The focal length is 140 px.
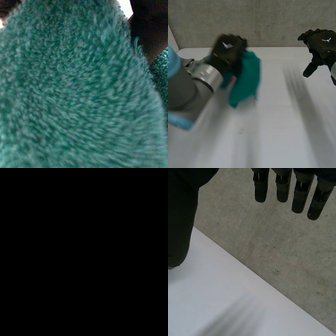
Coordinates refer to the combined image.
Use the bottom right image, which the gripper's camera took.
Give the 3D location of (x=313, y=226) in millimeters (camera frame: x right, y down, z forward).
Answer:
(268, -111, 593)

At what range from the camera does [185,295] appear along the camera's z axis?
1.165 ft

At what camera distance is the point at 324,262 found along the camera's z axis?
0.587 metres

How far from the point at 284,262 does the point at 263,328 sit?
1.095 ft

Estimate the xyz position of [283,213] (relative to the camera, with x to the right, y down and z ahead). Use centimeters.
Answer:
(14.5, -17.9, 63.9)

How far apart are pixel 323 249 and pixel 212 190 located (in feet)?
2.152

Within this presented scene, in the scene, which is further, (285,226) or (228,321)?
(285,226)

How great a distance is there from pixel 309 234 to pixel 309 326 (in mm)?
379

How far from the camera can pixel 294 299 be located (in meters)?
0.649

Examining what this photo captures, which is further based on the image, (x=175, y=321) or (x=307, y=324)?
(x=307, y=324)

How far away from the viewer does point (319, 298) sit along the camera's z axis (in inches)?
23.88

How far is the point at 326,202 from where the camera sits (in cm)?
56.6

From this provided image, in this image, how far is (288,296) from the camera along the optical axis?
0.661m

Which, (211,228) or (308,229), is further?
(211,228)

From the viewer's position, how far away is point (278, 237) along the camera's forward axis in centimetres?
65.5

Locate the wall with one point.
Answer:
(302, 273)

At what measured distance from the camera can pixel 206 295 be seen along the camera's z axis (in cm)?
39.2

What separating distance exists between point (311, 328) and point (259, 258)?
0.372m
